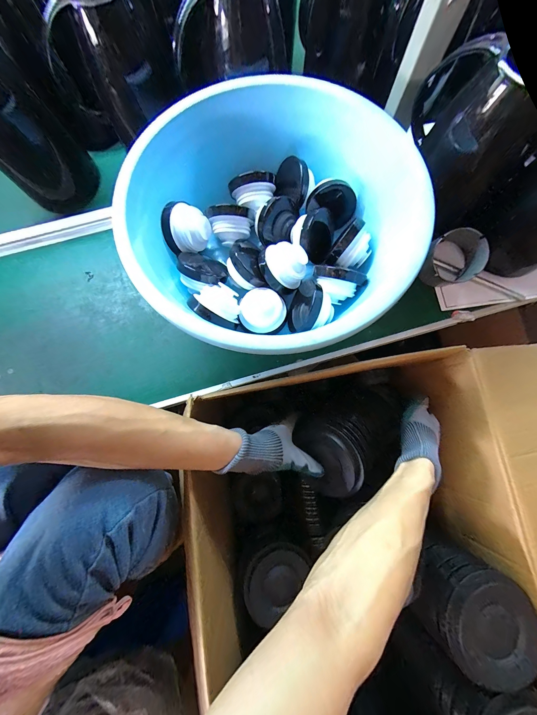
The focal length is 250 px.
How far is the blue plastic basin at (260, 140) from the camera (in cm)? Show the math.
Opposite edges: (111, 215), (435, 215)
Physical size ≈ 44.9 cm
Size in the image = 435 - 111 = 324 px
Depth = focal length × physical size / size in the image = 250 × 44.9 / 324 = 34.6 cm
